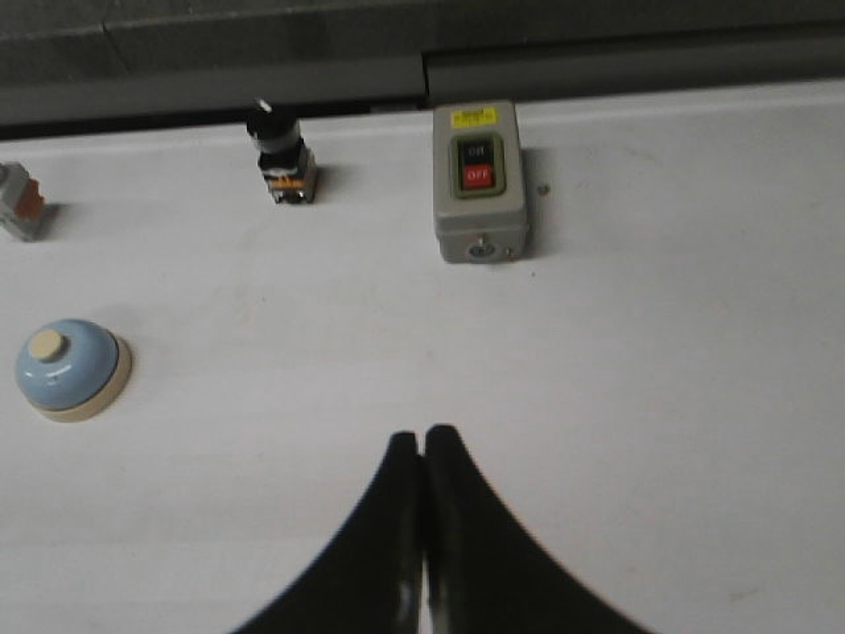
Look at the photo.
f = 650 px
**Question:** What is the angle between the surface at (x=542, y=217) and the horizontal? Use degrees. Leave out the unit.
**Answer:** 0

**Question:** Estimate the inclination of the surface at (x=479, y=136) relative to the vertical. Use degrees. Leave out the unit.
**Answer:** 89

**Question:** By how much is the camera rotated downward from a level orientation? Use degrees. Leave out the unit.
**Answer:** 57

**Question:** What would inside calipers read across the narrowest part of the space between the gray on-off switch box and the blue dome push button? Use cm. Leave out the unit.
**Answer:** 20.8

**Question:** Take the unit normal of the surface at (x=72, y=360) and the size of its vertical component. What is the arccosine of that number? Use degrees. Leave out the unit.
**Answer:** 31

